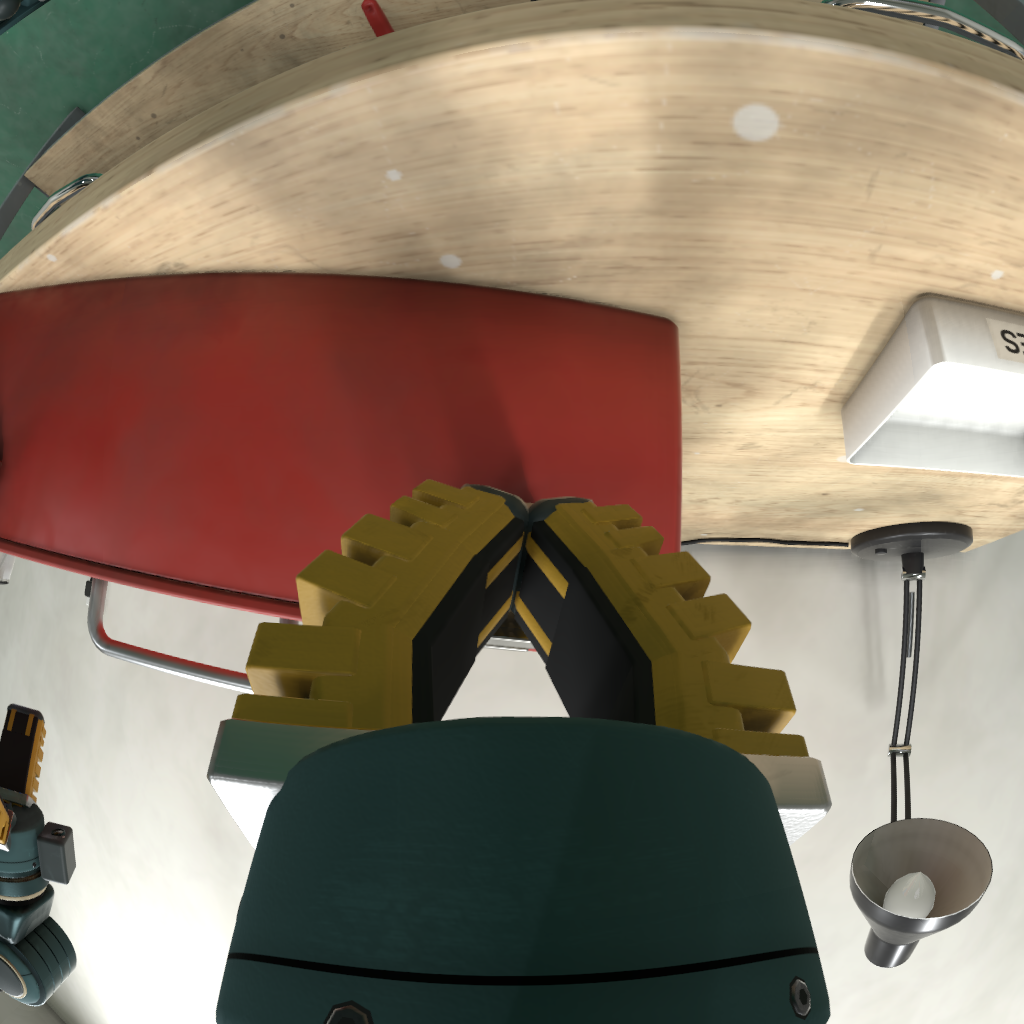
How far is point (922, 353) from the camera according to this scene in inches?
6.22

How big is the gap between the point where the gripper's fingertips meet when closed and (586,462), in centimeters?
8.6

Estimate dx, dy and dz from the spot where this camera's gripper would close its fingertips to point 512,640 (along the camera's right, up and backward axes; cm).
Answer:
(-0.2, -1.7, -0.6)

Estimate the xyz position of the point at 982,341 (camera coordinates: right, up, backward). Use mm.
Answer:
(191, 69, -143)

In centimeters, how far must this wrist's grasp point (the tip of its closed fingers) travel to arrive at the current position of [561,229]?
13.0

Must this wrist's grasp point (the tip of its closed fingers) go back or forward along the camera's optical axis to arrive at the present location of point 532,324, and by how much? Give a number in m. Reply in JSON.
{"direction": "forward", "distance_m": 0.087}

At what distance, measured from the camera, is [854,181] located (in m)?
0.119

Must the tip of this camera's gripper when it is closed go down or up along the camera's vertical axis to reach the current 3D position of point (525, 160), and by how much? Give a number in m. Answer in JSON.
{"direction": "up", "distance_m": 0.126}

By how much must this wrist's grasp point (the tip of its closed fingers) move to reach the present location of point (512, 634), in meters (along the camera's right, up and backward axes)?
(-0.002, -0.016, -0.007)

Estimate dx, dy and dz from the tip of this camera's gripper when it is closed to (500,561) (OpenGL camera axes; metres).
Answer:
(-0.004, 0.004, 0.014)

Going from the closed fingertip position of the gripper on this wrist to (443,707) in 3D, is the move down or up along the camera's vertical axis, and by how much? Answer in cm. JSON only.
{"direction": "down", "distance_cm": 2.4}

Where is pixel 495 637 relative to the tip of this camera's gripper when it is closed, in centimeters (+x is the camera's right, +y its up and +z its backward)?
(-0.6, -1.7, -0.6)

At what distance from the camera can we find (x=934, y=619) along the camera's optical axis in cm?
57.2

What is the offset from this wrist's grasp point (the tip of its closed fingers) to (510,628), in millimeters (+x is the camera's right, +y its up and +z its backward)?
(-2, -15, -8)

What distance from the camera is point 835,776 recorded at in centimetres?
55.9

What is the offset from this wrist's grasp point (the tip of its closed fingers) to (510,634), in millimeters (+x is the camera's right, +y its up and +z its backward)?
(-2, -16, -7)

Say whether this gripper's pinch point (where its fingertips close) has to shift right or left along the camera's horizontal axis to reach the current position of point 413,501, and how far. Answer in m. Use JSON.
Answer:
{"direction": "left", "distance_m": 0.022}
